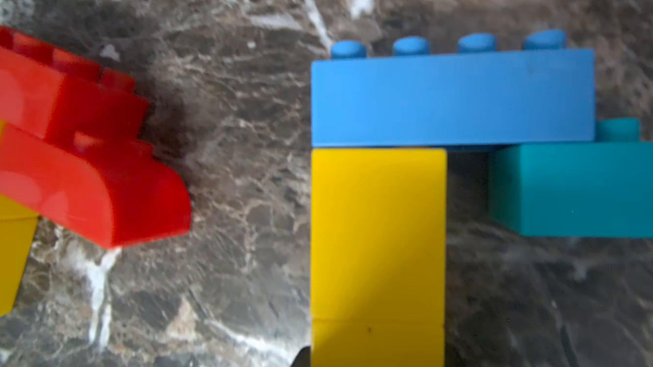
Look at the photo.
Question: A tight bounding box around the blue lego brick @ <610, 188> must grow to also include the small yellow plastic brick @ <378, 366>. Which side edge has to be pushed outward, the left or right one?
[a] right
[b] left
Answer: b

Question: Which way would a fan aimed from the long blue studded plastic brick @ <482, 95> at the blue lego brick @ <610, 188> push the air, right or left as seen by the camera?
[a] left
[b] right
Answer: b

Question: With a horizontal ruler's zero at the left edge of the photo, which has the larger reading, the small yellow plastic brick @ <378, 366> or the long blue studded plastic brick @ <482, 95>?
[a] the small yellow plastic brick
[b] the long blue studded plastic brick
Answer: b

